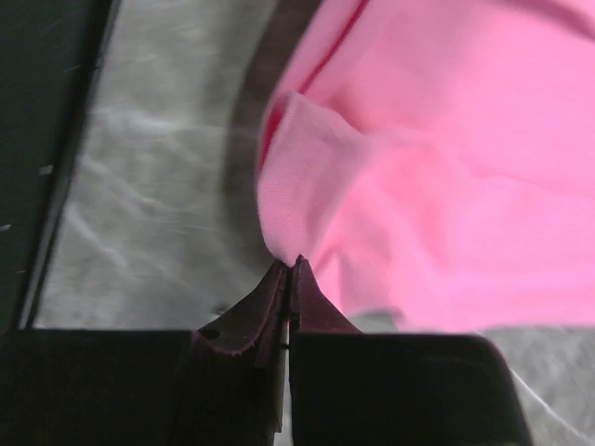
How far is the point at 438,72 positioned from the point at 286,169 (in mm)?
76

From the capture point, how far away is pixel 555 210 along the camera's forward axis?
0.192 meters

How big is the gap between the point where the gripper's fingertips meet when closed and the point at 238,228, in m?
0.029

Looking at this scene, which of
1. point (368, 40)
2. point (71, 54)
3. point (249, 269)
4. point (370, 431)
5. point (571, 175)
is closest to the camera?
point (370, 431)

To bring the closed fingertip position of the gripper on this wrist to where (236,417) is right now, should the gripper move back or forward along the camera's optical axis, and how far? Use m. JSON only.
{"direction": "back", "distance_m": 0.095}

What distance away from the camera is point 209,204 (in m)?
0.150

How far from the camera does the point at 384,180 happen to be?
0.164 meters

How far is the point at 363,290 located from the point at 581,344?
0.187 metres

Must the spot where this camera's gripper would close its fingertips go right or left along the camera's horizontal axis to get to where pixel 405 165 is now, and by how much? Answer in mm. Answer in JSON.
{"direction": "right", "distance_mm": 50}

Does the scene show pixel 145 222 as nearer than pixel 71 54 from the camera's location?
No

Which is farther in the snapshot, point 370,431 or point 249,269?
point 249,269

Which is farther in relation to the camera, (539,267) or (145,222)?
(539,267)

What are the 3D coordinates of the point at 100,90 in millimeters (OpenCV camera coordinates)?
(-71, -45, 126)

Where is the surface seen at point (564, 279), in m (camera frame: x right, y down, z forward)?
(0.153, 0.034, 0.213)

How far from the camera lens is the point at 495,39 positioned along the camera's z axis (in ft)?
0.504

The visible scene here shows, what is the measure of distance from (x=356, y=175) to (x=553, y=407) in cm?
25.4

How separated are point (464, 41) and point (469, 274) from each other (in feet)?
0.371

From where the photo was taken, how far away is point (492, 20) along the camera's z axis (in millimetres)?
150

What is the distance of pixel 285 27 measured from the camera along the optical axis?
0.133m

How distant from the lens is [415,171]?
0.544 ft

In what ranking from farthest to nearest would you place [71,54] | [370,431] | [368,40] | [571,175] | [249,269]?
[571,175] > [249,269] > [368,40] > [71,54] > [370,431]

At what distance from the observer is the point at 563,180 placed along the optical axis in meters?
0.189

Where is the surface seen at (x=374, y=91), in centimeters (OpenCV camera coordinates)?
(2.9, -5.3, 15.0)

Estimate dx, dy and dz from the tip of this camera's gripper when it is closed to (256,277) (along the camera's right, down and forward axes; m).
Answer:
(-0.017, 0.007, 0.018)

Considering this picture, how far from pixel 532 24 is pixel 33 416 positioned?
0.657 feet

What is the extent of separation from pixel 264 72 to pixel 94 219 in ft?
0.284

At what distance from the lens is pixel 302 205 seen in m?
0.156
